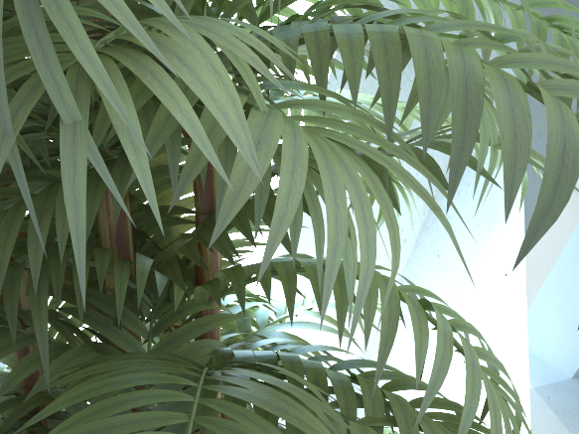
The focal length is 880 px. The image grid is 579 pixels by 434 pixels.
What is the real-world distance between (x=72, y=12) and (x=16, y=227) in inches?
11.8

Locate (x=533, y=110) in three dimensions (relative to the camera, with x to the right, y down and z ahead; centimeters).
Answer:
(55, -24, 197)

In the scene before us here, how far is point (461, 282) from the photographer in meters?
2.30

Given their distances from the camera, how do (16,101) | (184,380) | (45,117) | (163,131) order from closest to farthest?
(16,101) < (163,131) < (184,380) < (45,117)

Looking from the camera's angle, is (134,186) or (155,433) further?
(134,186)

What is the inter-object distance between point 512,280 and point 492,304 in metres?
0.11

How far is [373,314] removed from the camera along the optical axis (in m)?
0.61

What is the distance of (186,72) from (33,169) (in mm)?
340

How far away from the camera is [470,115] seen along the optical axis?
0.43 metres

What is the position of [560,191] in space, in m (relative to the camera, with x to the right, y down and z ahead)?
(0.12, -0.01, 0.40)

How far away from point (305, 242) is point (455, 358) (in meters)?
0.51

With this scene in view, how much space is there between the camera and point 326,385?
2.08 feet

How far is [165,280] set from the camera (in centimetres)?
66

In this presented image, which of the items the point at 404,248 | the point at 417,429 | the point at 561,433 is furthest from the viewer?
the point at 404,248

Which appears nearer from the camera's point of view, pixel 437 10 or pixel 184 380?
pixel 184 380

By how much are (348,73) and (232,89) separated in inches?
4.6

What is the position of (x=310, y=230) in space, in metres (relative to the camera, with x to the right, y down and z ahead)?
(0.05, 0.03, 2.24)

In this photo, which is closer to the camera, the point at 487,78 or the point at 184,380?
the point at 184,380

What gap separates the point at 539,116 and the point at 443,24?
5.05ft

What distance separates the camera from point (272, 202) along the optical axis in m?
0.63

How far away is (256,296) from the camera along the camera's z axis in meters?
0.94

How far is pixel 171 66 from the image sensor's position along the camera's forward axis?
34cm

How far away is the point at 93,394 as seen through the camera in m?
0.48
